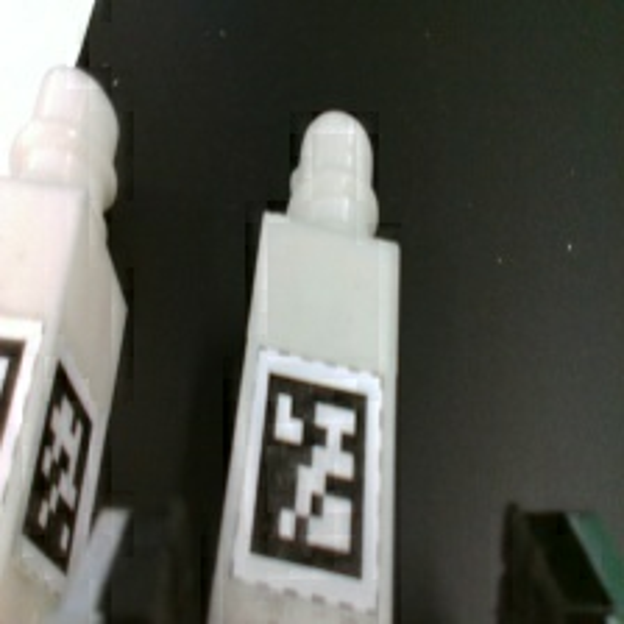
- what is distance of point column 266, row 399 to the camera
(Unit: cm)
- 8.5cm.
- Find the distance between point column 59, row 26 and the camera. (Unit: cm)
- 15.1cm.
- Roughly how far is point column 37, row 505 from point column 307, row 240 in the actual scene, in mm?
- 60mm.
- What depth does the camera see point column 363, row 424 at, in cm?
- 8.4cm.
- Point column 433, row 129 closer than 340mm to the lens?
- Yes.
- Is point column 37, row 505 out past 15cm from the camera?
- No.
